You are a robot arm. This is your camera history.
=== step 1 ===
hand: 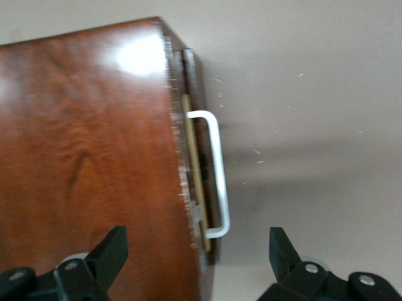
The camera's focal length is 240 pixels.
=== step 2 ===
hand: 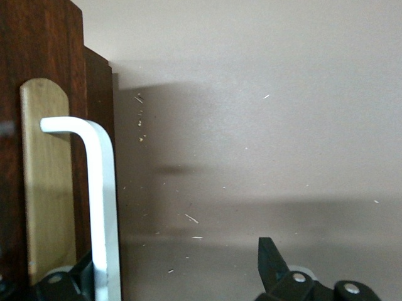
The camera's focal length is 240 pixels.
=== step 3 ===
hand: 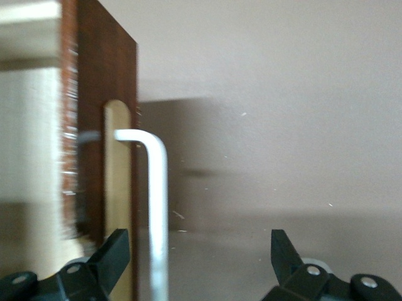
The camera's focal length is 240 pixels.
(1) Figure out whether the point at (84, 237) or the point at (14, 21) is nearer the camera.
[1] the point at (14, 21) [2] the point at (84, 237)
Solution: 2
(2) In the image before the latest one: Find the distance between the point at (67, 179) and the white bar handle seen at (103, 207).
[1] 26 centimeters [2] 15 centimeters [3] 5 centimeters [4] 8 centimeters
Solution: 3
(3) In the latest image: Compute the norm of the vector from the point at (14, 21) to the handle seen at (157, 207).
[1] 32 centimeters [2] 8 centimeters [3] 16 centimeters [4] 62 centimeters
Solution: 3
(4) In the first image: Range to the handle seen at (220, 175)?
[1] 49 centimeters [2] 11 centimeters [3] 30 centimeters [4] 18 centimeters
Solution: 3
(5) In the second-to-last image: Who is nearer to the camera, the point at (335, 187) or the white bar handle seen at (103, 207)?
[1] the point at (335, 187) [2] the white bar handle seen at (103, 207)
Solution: 2
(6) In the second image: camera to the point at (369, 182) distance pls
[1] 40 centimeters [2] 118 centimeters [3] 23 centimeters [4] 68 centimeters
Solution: 3
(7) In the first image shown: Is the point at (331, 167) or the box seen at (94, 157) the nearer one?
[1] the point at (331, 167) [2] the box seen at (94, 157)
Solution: 2
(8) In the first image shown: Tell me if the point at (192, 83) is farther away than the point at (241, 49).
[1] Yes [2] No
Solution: 2
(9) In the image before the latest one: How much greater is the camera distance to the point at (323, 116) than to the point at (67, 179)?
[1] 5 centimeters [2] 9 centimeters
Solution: 2
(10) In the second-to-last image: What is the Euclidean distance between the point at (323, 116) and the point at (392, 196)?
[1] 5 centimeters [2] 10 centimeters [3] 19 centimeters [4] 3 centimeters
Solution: 2
